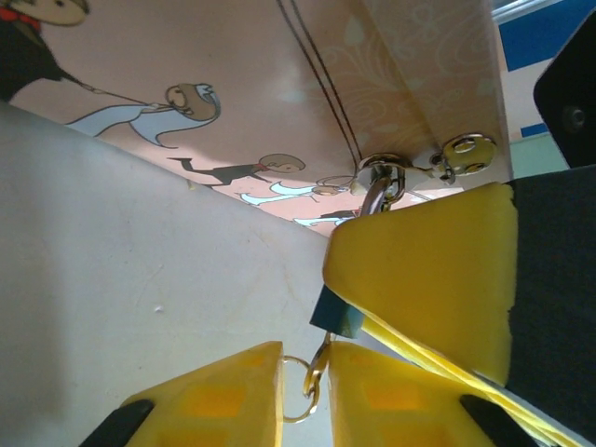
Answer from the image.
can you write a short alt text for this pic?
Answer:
a robot gripper works near metal fittings on a pink surface printed with cartoon figures.
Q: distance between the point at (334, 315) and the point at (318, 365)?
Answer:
1.6 cm
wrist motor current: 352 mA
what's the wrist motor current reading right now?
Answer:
the wrist motor current is 352 mA.
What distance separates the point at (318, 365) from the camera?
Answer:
8.9 cm
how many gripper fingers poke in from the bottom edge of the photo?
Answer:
two fingers
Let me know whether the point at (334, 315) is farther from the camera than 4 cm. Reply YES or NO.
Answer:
YES
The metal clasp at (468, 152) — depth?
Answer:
8.7 cm
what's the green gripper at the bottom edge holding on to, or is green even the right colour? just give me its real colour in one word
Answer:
yellow
